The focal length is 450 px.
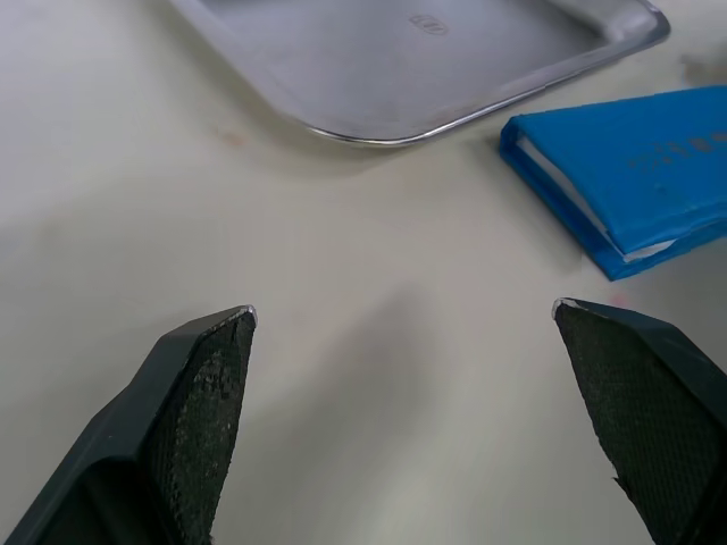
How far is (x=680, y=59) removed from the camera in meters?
0.336

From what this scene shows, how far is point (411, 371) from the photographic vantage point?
0.144 meters

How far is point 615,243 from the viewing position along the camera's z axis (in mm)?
180

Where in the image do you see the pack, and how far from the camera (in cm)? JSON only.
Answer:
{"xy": [636, 170], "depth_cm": 20.3}

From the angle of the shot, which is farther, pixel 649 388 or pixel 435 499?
pixel 435 499

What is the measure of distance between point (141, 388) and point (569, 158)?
0.643ft

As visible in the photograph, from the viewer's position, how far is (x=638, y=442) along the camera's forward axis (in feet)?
0.239

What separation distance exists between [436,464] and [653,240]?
13.1cm

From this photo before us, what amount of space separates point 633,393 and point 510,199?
146mm

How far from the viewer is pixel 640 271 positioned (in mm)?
197

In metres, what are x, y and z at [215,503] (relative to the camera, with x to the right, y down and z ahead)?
(-0.026, 0.039, 0.075)

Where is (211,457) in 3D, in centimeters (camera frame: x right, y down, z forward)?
(-2.6, 3.1, 7.4)

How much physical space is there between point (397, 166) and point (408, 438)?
119 mm

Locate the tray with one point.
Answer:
(398, 57)

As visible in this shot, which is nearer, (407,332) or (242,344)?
(242,344)

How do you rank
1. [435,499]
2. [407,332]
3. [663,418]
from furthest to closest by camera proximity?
[407,332], [435,499], [663,418]

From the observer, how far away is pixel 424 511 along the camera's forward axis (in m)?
0.119

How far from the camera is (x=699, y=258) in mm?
211

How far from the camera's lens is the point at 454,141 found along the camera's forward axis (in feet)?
0.729
